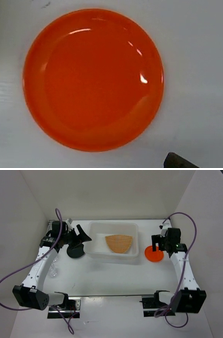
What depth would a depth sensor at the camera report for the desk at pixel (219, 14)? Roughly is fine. 37 centimeters
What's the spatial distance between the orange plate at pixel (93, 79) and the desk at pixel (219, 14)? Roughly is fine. 16 centimeters
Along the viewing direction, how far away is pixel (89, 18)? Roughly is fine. 34 centimeters
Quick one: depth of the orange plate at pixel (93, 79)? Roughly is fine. 34 centimeters
